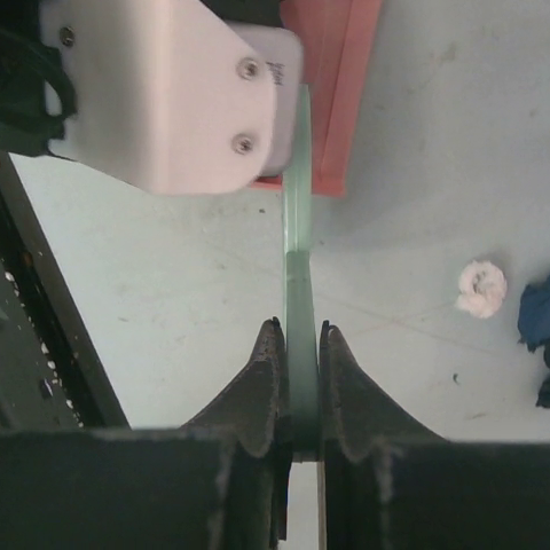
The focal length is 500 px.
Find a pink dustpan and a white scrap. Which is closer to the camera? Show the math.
Pink dustpan: at (334, 23), depth ≈ 25.3 cm
White scrap: at (481, 283), depth ≈ 35.5 cm
Depths: 25.3 < 35.5
Answer: pink dustpan
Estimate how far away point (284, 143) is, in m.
0.15
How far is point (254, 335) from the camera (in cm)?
35.1
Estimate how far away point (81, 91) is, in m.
0.14
